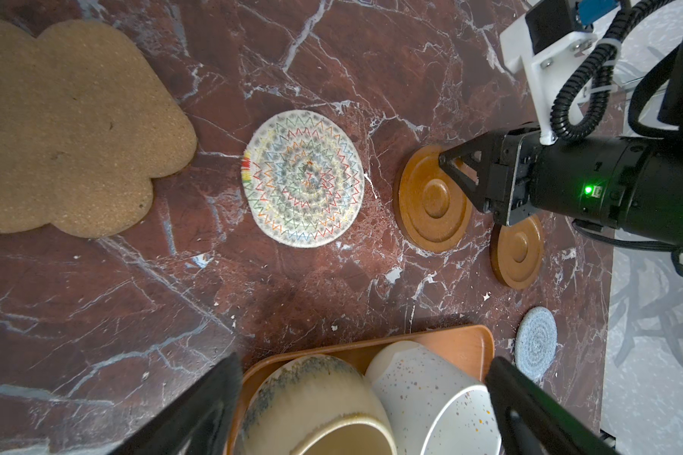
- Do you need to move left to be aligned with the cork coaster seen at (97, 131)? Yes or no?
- Yes
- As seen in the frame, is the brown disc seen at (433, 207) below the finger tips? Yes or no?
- No
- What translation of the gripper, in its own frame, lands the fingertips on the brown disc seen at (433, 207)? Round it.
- Right by 8 cm, down by 2 cm, forward by 20 cm
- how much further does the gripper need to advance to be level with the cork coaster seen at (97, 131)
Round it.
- 10 cm
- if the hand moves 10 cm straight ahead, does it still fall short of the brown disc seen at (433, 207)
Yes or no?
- Yes
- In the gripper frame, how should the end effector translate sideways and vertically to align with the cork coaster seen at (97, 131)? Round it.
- Left by 16 cm, up by 7 cm
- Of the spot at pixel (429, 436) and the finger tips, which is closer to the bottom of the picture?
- The spot at pixel (429, 436)
